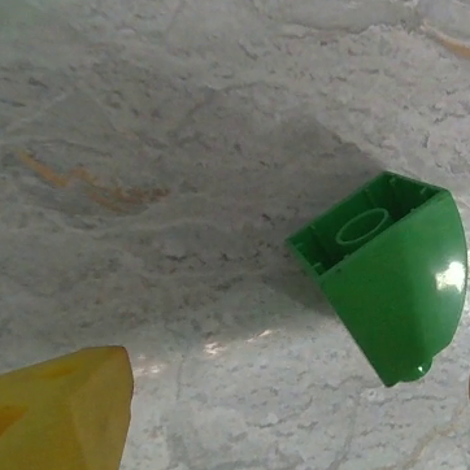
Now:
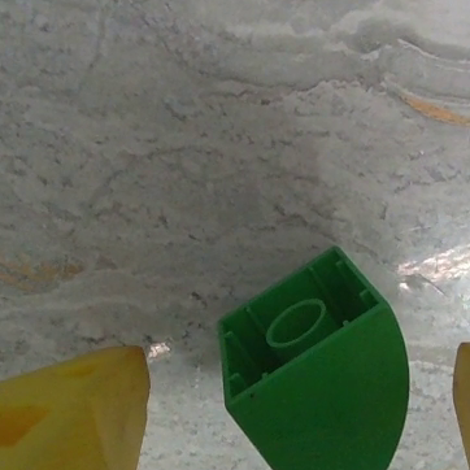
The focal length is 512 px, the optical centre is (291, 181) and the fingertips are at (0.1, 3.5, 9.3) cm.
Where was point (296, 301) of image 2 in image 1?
[360, 212]
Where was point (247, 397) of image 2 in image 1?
[334, 272]
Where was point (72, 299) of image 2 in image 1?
[158, 220]
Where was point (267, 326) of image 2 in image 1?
[335, 232]
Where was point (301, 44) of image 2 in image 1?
out of view
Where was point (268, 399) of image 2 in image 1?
[351, 274]
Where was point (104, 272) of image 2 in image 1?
[187, 195]
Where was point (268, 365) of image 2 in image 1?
[344, 254]
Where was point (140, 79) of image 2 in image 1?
[219, 23]
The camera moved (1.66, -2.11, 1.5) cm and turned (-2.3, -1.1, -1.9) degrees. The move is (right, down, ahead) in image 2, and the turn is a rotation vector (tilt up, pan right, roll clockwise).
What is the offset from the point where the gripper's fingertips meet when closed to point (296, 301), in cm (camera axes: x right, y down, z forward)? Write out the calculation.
Match in image 1: (360, 212)
Lens distortion: small
Corrected for the turn = (360, 212) rotated by (2.3, 1.1, 1.9) degrees = (369, 194)
Parallax in y = 194 - 301 = -107 px
Pixels from centre = 194 - 181 = 13 px
Depth = (focal length · move down - pixels from centre · move ahead) / parallax = (512 · (-2.11) - 13 · 1.5) / (-107) = (-1080.32 - 19.5) / (-107) = -1099.82 / (-107) = 10.3 cm
Right of the camera = (x - centre x) · depth / focal length = (296 - 291) · 10.3 / 512 = 0.1 cm
Down from the camera = (y - centre y) · depth / focal length = (301 - 181) · 10.3 / 512 = 2.4 cm
From the fingertips = (right, down, depth) - fingertips = (0.1, 2.4, 10.3) - (0.1, 3.5, 9.3) = (0.0, -1.1, 1.0) cm
If I closed now, would that point be between the fingertips? maybe
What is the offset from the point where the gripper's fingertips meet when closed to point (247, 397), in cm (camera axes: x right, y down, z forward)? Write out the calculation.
Match in image 1: (334, 272)
Lens distortion: small
Corrected for the turn = (334, 272) rotated by (2.3, 1.1, 1.9) degrees = (341, 253)
Parallax in y = 253 - 397 = -144 px
Pixels from centre = 253 - 181 = 72 px
Depth = (focal length · move down - pixels from centre · move ahead) / parallax = (512 · (-2.11) - 72 · 1.5) / (-144) = (-1080.32 - 108) / (-144) = -1188.32 / (-144) = 8.3 cm
Right of the camera = (x - centre x) · depth / focal length = (247 - 291) · 8.3 / 512 = -0.7 cm
Down from the camera = (y - centre y) · depth / focal length = (397 - 181) · 8.3 / 512 = 3.5 cm
From the fingertips = (right, down, depth) - fingertips = (-0.7, 3.5, 8.3) - (0.1, 3.5, 9.3) = (-0.8, 0.0, -1.0) cm
If I closed now, would that point be between the fingertips? yes
